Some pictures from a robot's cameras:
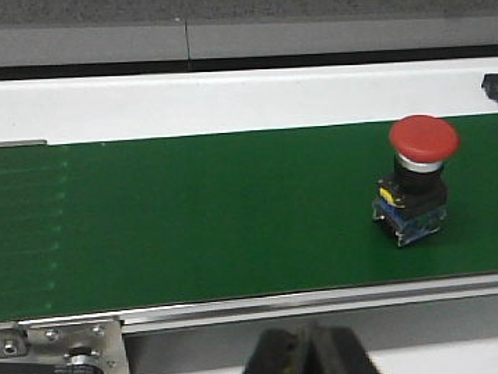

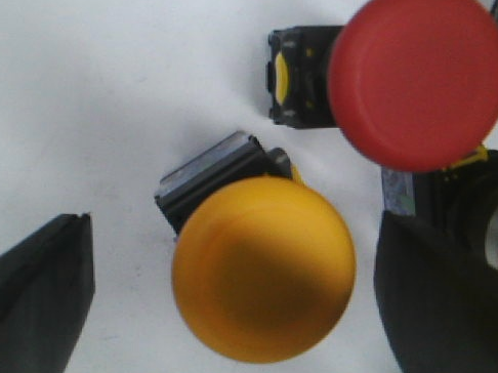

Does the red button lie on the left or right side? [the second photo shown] right
